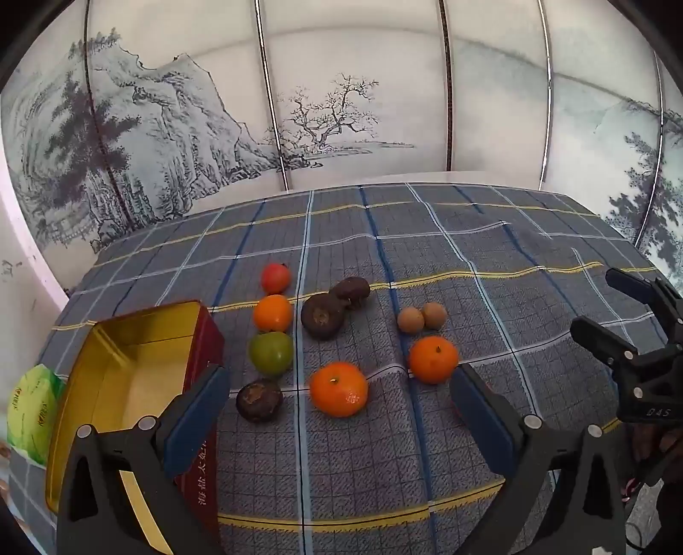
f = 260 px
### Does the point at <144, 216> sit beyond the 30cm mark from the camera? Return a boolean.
true

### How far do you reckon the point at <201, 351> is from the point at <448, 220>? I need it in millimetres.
385mm

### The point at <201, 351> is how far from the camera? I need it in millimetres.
187mm

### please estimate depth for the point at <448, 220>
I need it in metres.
0.389m

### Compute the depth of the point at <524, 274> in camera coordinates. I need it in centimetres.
27.5cm

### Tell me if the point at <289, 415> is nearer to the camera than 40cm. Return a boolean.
true

